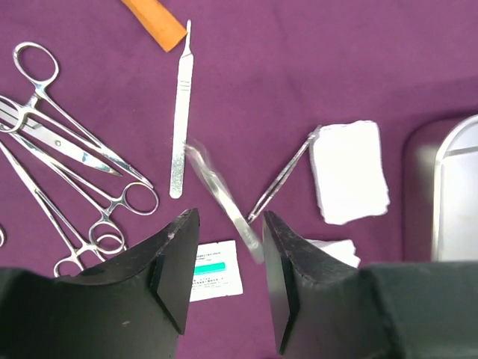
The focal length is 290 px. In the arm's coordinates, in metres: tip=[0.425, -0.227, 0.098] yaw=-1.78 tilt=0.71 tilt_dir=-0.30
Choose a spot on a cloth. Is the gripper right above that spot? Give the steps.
Cloth: pixel (346, 151)
Spot straight below the gripper: (226, 187)
Offset right in the image ≈ 0.085 m
Offset up in the image ≈ 0.027 m
Image right, in the arm's axes = (cos(yaw), sin(yaw)) = (cos(-1.78), sin(-1.78)) = (-0.208, -0.978)
Image up, in the arm's axes = (-sin(yaw), cos(yaw)) = (0.978, -0.208)
Move = offset right * image right + offset up * image up = 0.085 * (-0.208, -0.978) + 0.027 * (0.978, -0.208) = (0.009, -0.089) m
Goal = tip + move = (0.425, -0.227) + (0.009, -0.089) = (0.434, -0.316) m
Length of the move = sqrt(0.009^2 + (-0.089)^2) = 0.089 m
Lined up (within 0.02 m)? 0.089 >= 0.02, so no
